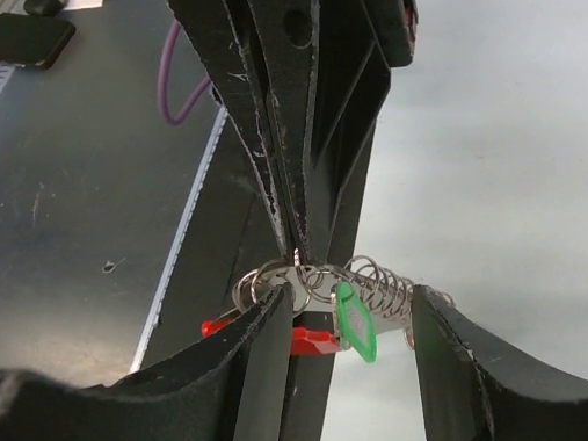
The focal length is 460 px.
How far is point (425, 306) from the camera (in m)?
0.124
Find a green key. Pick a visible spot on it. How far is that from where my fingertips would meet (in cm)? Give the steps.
Where the fingertips would meet: pixel (351, 294), depth ≈ 14.9 cm
Green key: pixel (354, 326), depth ≈ 17.6 cm
Forward = object depth − fingertip depth = 17.6 − 14.9 = 2.7 cm
Right of the fingertips ≈ 0.1 cm
Down from the fingertips ≈ 1.5 cm
Distance = √(forward² + right² + down²) = √(2.7² + 0.1² + 1.5²) = 3.1 cm
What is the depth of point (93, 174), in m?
0.475
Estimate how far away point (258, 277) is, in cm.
17.1
